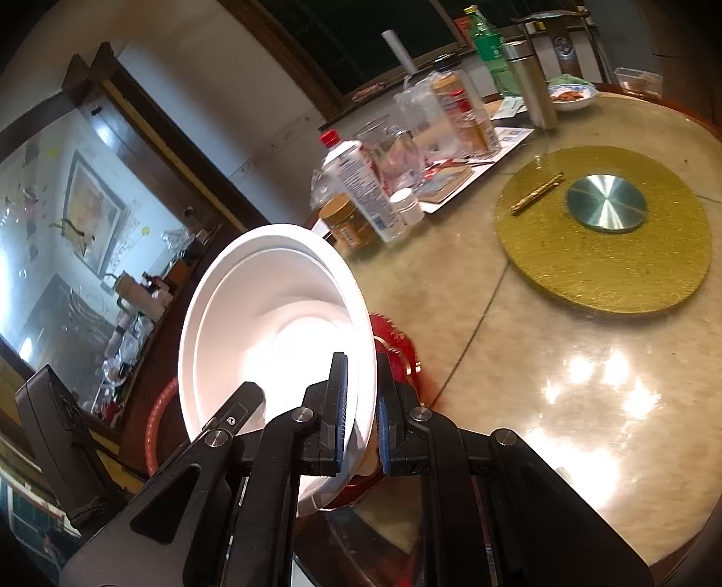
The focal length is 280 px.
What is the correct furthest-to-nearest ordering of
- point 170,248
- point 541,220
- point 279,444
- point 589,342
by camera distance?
point 170,248 > point 541,220 > point 589,342 > point 279,444

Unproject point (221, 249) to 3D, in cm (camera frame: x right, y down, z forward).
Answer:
(-70.7, -23.6, 131.2)

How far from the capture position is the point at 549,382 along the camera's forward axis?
0.644 ft

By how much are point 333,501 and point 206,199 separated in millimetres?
1555

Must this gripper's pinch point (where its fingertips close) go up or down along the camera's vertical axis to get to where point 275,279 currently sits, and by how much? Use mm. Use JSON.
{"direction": "up", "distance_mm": 46}

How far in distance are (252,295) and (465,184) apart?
38.2 cm

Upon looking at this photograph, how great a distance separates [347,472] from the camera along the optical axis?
0.091 metres

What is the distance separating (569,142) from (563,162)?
0.356ft

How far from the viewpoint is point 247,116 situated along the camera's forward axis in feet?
4.352

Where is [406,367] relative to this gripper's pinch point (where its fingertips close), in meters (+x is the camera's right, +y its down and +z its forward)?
(0.039, 0.024, 0.095)

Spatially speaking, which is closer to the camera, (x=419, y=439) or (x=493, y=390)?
(x=419, y=439)

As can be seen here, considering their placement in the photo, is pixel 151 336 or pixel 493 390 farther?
pixel 151 336

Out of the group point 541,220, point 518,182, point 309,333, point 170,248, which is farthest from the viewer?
point 170,248

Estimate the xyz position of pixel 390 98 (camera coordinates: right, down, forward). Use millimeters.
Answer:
(174, -1063, 1226)

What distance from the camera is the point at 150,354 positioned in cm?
82.8

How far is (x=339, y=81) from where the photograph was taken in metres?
1.264

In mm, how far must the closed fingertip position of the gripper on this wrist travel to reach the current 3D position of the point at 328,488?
57

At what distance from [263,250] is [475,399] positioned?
22.1 cm

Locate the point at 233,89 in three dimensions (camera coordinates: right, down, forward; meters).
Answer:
(-0.733, -1.207, 1.178)

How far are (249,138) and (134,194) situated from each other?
0.779 meters

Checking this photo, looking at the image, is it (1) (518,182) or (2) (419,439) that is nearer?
(2) (419,439)

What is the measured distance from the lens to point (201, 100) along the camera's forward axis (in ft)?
3.918

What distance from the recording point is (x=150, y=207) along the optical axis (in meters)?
1.101

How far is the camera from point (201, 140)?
1.399 meters

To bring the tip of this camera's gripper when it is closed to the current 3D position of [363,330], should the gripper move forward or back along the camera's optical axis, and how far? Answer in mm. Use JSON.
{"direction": "back", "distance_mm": 31}

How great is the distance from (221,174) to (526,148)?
157.8cm

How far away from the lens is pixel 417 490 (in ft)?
0.667
